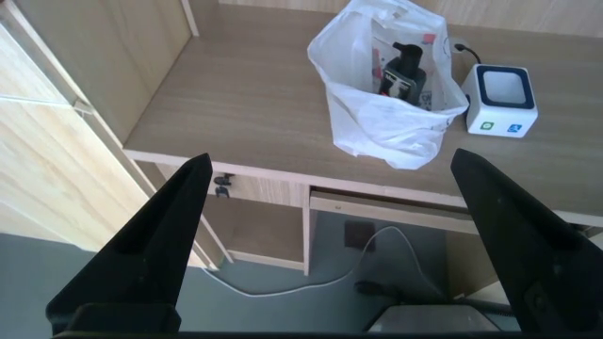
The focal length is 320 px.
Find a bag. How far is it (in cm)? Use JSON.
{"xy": [386, 122], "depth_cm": 44.5}
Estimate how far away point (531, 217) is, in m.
0.089
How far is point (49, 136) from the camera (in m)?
0.490
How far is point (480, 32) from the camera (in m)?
0.703
